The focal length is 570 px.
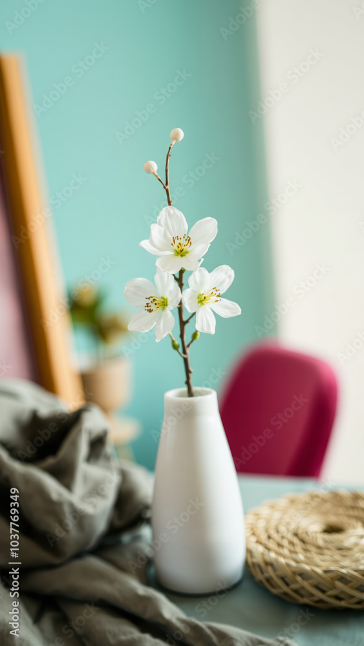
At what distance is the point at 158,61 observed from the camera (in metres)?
2.28

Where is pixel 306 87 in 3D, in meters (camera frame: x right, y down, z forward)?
(0.51, -0.96, 2.33)

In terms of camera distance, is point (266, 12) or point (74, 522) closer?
point (74, 522)

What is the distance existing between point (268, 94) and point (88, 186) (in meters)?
0.91

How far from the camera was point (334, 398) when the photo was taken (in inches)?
48.5

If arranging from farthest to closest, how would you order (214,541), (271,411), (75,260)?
(75,260) > (271,411) > (214,541)

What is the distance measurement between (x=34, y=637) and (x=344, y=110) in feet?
7.18

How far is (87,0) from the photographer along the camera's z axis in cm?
209

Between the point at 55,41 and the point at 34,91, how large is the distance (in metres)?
0.20

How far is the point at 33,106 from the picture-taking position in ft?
6.56

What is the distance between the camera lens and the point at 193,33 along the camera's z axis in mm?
2373

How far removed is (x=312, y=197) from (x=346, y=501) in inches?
71.4

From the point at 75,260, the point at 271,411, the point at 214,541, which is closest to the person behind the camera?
the point at 214,541

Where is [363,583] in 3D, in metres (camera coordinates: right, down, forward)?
(0.19, 0.27, 0.59)

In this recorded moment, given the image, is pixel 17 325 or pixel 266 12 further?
pixel 266 12

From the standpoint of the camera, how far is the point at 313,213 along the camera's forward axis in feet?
7.93

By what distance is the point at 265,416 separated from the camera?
1412mm

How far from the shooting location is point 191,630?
572 mm

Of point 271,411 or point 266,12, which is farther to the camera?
point 266,12

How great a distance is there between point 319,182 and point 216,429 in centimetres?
192

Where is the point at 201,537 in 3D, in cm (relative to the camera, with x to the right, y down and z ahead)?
(2, 24, 65)

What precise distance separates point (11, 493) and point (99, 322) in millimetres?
1223

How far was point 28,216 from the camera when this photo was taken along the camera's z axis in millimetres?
1517
